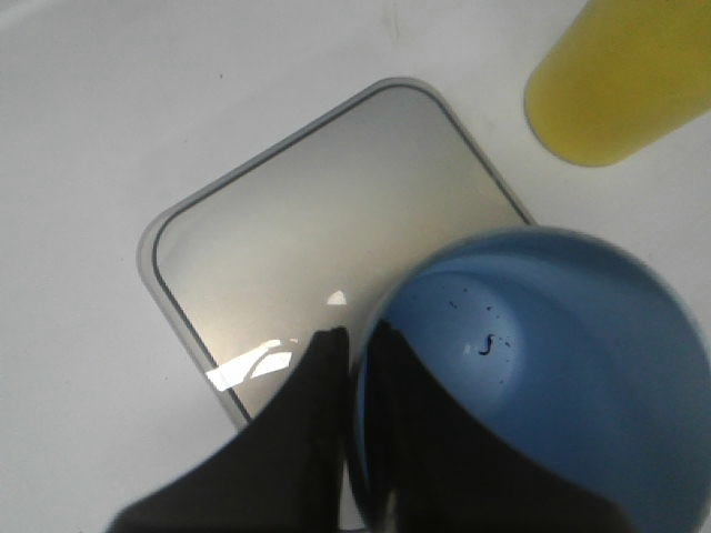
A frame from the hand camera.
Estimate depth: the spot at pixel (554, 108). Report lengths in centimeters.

23.9 cm, roughly.

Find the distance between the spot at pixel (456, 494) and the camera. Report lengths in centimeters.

Maybe 6.1 cm.

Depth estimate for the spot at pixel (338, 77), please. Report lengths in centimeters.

The spot at pixel (338, 77) sits about 26.7 cm away.

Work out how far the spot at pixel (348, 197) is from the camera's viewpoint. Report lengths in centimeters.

That's 21.9 cm.

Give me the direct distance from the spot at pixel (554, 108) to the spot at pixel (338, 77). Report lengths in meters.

About 0.102 m apart.

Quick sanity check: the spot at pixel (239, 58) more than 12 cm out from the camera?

yes

